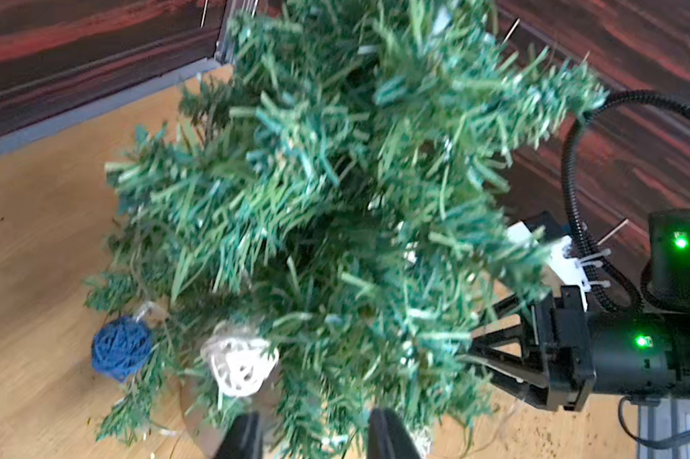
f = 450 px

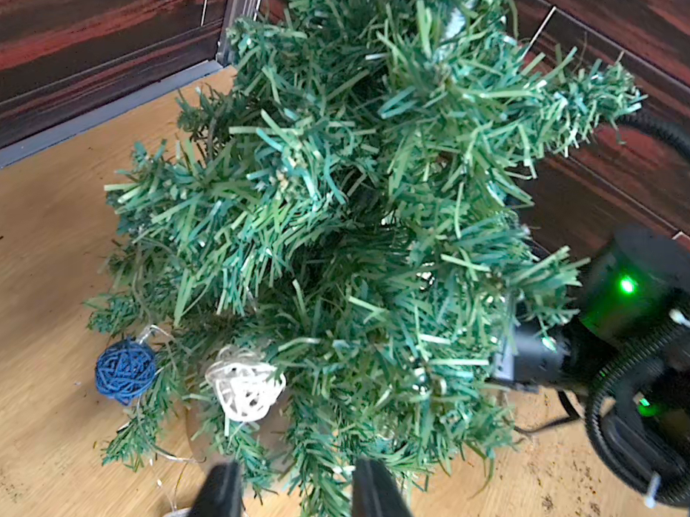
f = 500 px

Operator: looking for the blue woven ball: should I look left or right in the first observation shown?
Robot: Left
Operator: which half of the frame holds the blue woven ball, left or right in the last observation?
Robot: Left
